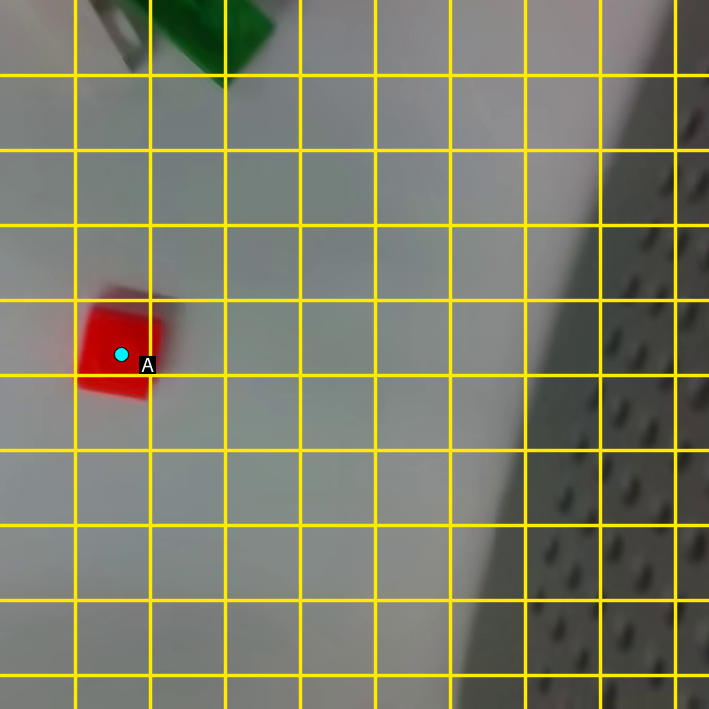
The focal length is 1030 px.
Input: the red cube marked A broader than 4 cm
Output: no
